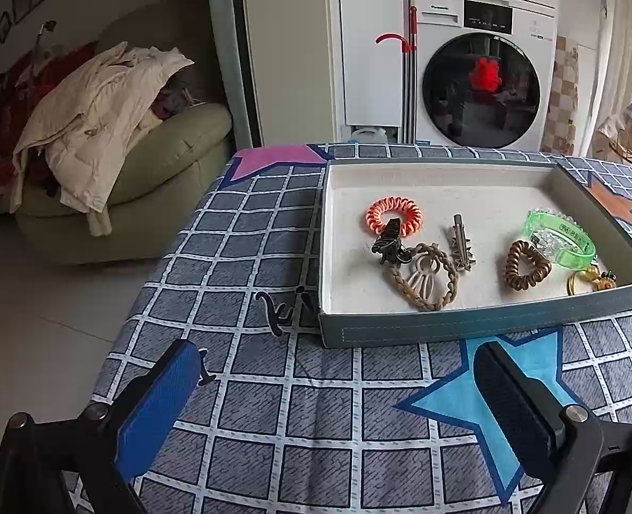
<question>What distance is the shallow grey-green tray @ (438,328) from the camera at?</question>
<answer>It's about 18.9 cm away.</answer>
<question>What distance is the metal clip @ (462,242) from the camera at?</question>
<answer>It's about 25.7 cm away.</answer>
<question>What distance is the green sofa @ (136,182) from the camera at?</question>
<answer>It's about 81.6 cm away.</answer>
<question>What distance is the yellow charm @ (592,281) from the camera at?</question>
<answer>It's about 21.2 cm away.</answer>
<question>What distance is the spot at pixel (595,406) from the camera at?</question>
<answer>It's about 13.8 cm away.</answer>
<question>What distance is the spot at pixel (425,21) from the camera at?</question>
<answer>It's about 91.3 cm away.</answer>
